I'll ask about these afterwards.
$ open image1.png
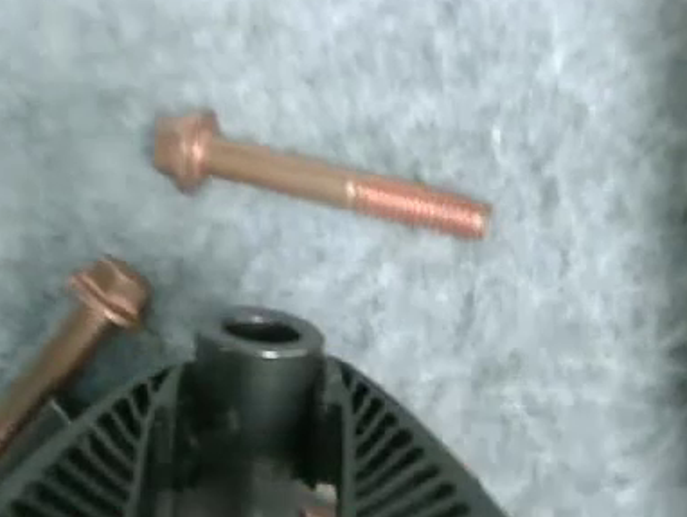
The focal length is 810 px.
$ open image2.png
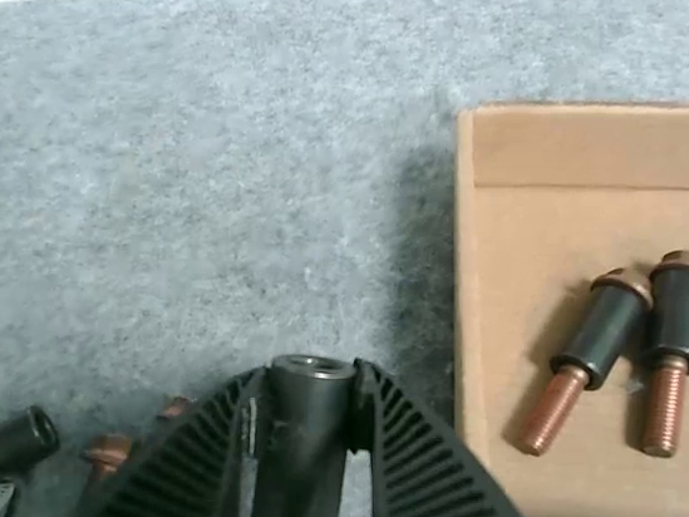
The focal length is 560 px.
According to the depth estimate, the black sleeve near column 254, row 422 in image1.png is 120 mm from the camera.
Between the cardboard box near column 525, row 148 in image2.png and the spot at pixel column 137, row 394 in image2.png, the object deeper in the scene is the cardboard box near column 525, row 148 in image2.png.
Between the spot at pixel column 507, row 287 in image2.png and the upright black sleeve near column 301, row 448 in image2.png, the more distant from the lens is the spot at pixel column 507, row 287 in image2.png.
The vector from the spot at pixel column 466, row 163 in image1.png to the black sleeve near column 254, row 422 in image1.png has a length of 83 mm.
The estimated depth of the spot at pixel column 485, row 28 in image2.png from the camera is 325 mm.
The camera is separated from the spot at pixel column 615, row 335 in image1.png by 164 mm.
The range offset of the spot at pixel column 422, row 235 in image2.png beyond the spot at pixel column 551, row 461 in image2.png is 61 mm.
